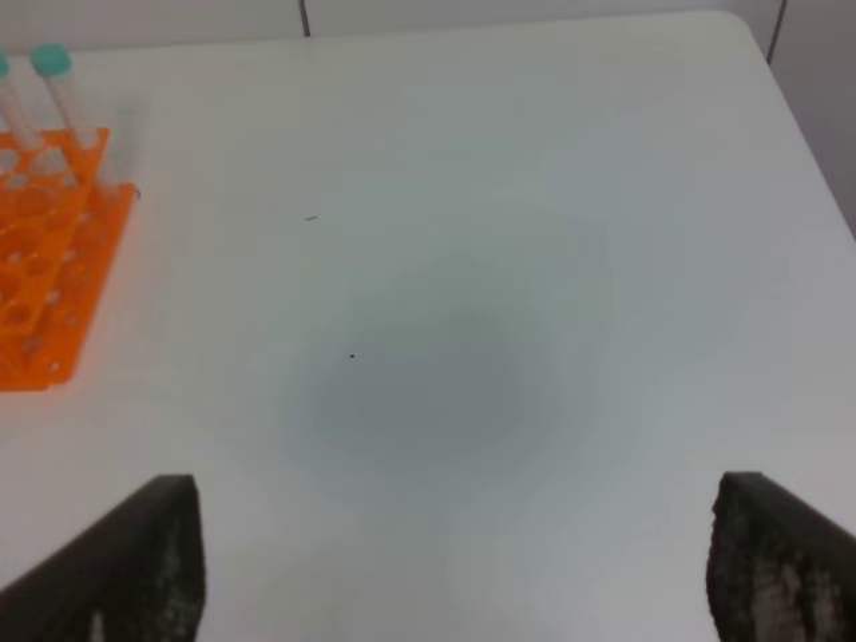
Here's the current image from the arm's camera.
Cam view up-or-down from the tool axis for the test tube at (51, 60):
up
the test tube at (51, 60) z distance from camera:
462mm
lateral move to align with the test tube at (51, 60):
215mm left
